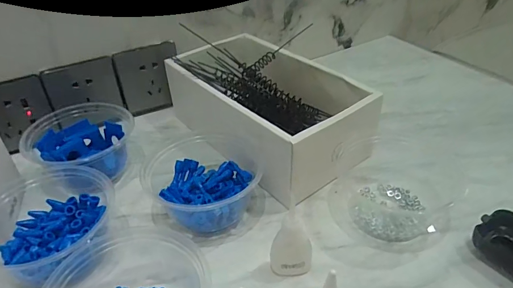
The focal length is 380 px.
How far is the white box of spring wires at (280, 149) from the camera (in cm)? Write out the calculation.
Edges: (181, 53), (334, 179)
Physical span ≈ 24.7 cm
Span in the image = √((334 − 181)² + (179 − 53)²) = 198 px
Depth = focal length × physical span / span in the image = 380 × 24.7 / 198 = 47.4 cm
